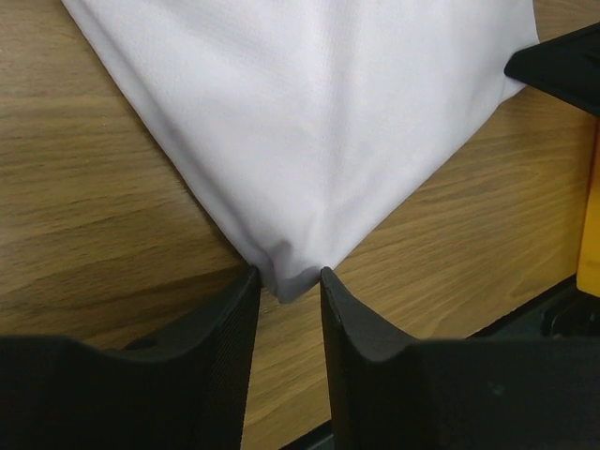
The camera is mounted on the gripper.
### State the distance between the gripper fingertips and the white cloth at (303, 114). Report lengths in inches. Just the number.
2.5

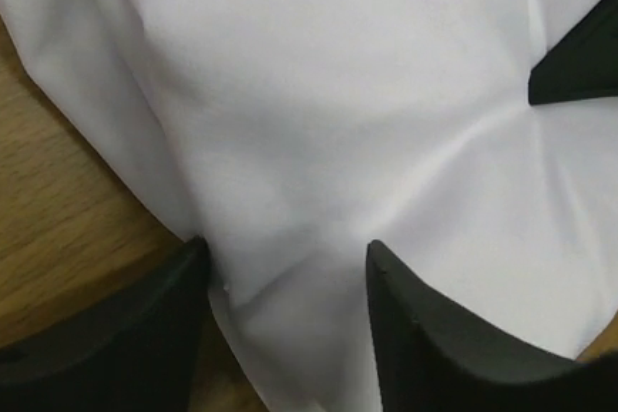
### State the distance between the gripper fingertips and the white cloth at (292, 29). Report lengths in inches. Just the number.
2.3

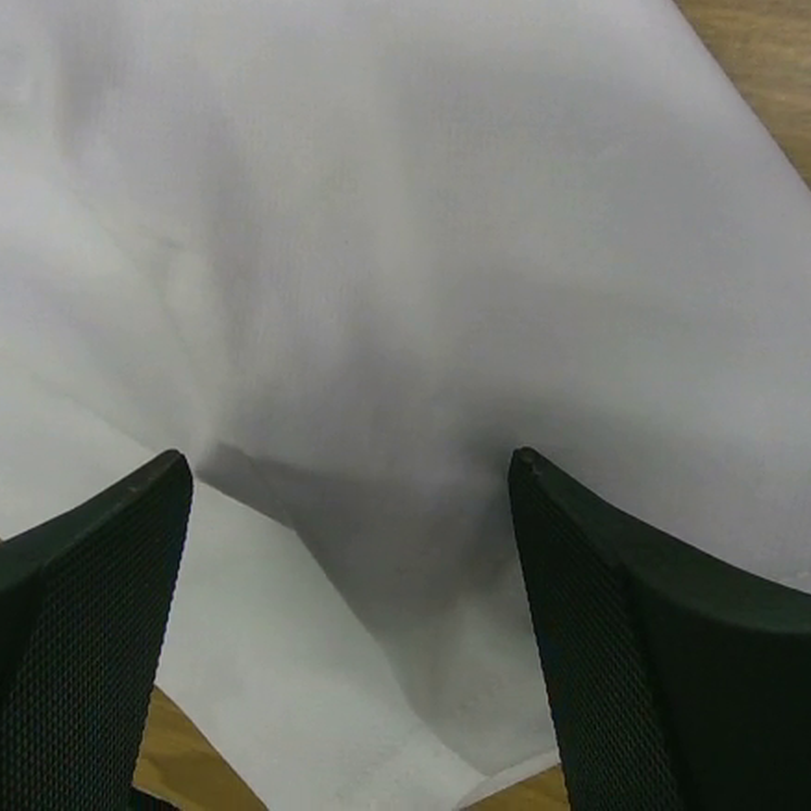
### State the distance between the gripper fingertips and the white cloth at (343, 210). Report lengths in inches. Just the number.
2.0

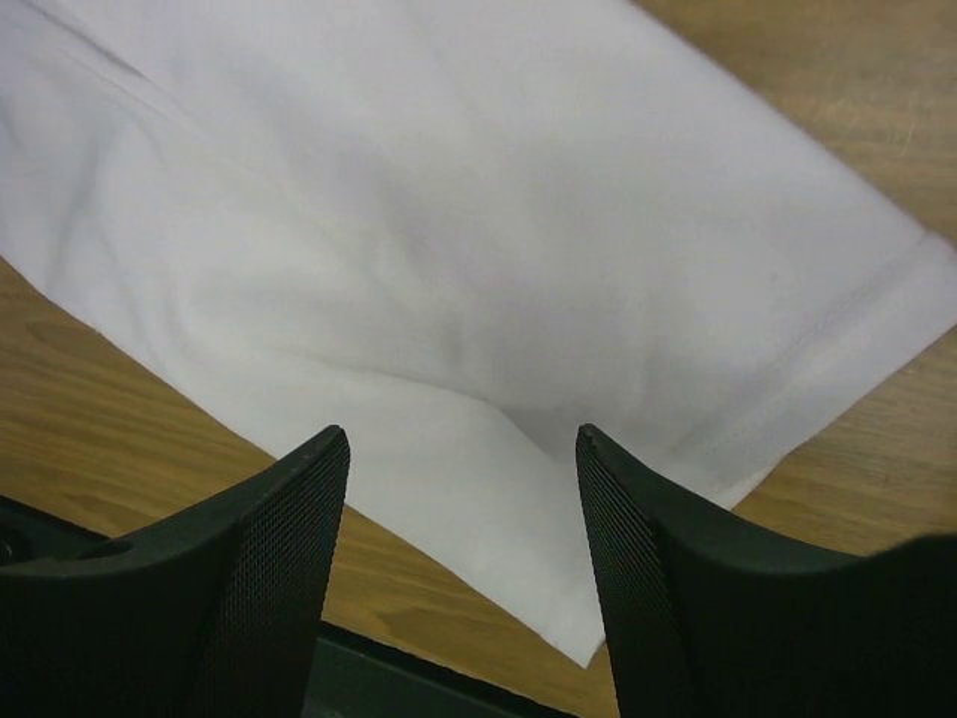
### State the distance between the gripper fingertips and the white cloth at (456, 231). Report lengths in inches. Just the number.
3.1

